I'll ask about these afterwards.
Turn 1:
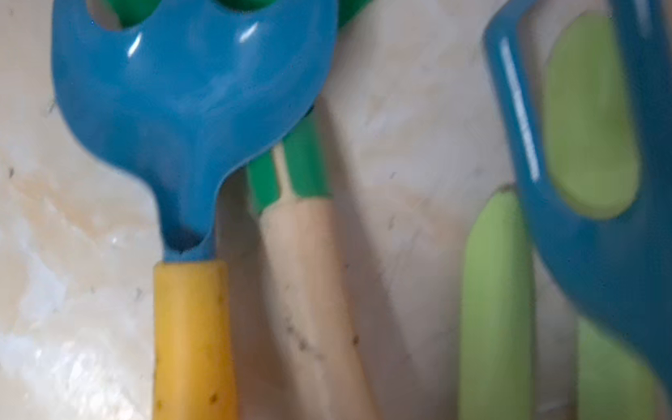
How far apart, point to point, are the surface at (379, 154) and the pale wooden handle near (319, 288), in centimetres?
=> 4cm
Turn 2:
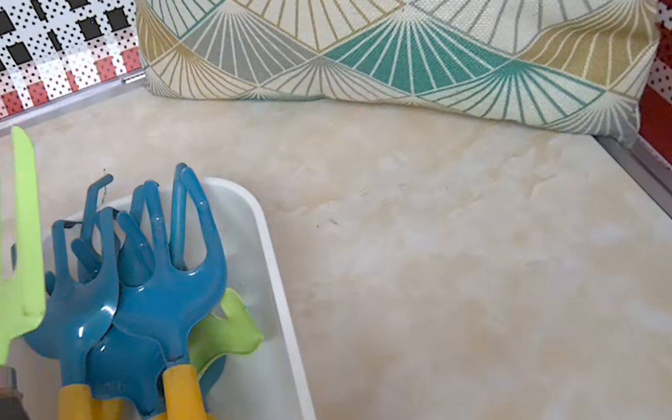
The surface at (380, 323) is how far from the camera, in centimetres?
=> 35cm
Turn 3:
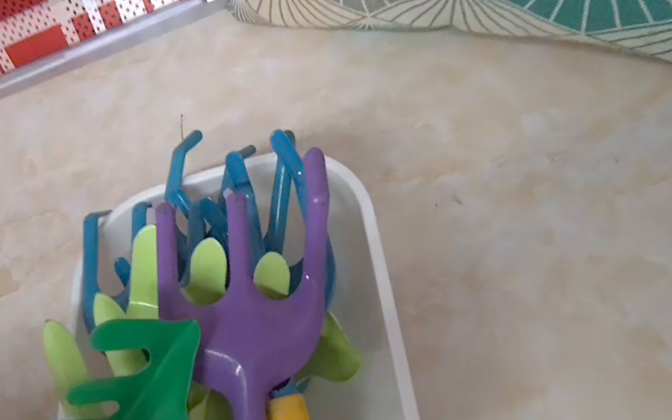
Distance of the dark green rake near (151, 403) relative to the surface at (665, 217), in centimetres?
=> 27cm
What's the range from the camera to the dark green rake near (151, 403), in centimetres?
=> 21cm
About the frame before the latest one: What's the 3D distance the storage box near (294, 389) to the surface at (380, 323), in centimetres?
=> 10cm
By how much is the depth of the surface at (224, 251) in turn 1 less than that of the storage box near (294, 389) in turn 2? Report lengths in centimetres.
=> 11cm
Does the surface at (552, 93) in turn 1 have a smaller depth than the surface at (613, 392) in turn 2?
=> yep
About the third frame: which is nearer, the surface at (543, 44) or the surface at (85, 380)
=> the surface at (85, 380)
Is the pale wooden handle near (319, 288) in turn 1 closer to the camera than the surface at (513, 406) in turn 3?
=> yep
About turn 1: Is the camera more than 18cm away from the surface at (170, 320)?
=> nope
